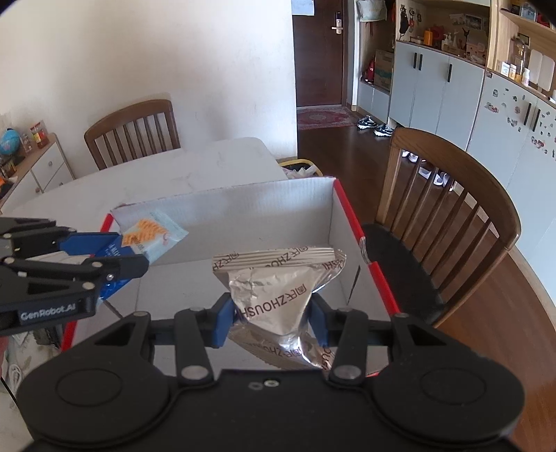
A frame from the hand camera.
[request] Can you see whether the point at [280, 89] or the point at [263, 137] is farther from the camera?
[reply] The point at [263, 137].
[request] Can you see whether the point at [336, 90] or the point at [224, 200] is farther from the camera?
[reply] The point at [336, 90].
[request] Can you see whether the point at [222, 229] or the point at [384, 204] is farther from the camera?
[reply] The point at [384, 204].
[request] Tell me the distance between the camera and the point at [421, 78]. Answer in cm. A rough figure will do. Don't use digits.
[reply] One hundred fifty-three centimetres.
